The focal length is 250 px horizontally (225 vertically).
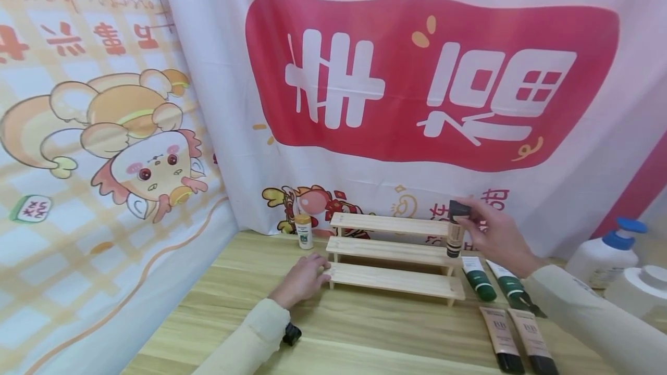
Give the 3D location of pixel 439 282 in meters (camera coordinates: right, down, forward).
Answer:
(0.215, 0.228, 0.538)

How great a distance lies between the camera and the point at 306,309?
0.527m

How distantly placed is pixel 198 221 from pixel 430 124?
595 millimetres

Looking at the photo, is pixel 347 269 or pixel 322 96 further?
pixel 347 269

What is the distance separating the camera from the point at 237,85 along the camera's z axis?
0.542m

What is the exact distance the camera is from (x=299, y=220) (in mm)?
641

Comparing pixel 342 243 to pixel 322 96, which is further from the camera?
pixel 342 243

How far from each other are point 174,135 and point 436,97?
1.786ft

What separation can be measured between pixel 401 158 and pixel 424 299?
0.350 metres

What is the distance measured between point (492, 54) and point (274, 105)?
43.2 centimetres

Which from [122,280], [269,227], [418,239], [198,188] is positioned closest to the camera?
[122,280]

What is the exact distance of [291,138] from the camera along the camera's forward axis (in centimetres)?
60.0

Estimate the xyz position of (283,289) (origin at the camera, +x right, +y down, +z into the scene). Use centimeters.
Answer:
(-10.2, 21.0, 46.0)

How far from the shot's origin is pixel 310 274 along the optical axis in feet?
1.616

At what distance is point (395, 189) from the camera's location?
1.988 feet

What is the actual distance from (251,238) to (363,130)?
1.606 feet

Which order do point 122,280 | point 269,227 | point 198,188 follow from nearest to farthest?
point 122,280 < point 198,188 < point 269,227

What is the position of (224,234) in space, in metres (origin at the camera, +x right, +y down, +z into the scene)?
(-0.328, 0.152, 0.722)

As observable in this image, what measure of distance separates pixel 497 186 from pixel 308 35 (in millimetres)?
531

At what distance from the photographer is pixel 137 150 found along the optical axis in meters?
0.456

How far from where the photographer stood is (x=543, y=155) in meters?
0.518

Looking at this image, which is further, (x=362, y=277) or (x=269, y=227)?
(x=269, y=227)

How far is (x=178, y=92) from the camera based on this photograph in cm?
52.4
